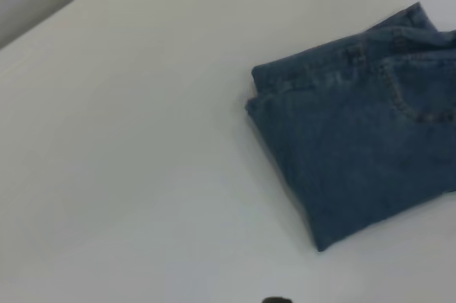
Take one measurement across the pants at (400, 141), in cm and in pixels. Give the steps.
Actual span ~ 18.4 cm
Opposite edges: (355, 35), (426, 200)
Apparent span = sqrt((426 - 355)**2 + (200 - 35)**2) = 180 px
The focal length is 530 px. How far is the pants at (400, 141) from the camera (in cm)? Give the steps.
Distance = focal length * actual span / apparent span = 530 * 18.4 / 180 = 54.2 cm
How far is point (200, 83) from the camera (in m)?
0.59
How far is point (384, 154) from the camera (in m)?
0.52
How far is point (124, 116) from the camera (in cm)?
57.9
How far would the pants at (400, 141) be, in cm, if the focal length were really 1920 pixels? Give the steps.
Distance = focal length * actual span / apparent span = 1920 * 18.4 / 180 = 196.3 cm
